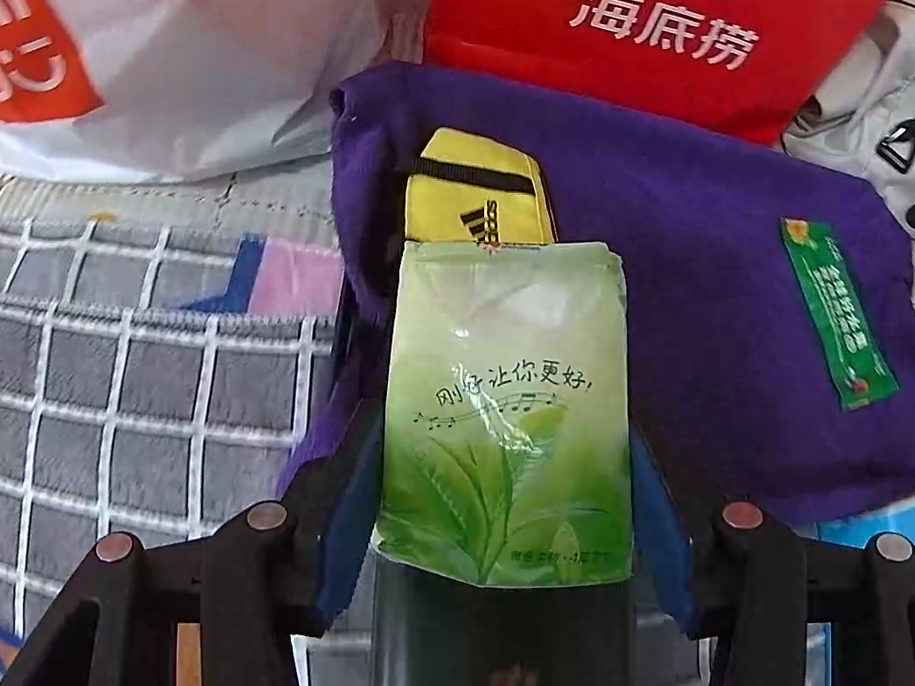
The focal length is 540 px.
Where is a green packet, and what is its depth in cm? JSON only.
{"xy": [503, 487], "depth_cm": 9.8}
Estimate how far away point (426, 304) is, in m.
0.115
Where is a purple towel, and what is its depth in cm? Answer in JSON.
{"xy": [727, 369], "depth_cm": 25.0}
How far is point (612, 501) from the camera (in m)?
0.097
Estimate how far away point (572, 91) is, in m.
0.270
